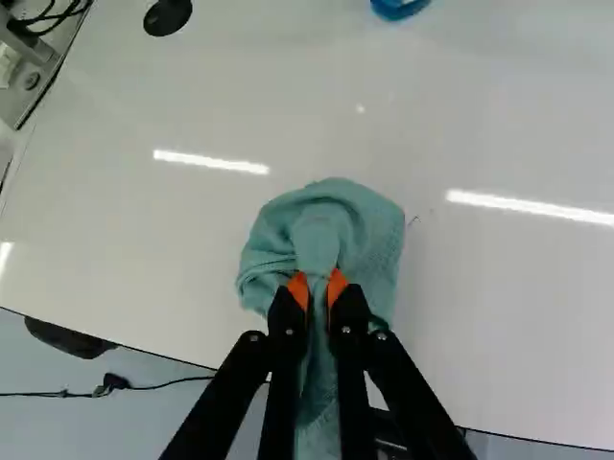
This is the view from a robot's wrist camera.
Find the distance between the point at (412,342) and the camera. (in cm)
24.1 centimetres
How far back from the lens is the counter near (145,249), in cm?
29.6 centimetres
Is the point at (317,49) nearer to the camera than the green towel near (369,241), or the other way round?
the green towel near (369,241)
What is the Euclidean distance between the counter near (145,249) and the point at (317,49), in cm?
36.3 centimetres
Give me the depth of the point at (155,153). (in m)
0.321 metres
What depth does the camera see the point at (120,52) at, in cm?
36.2 centimetres
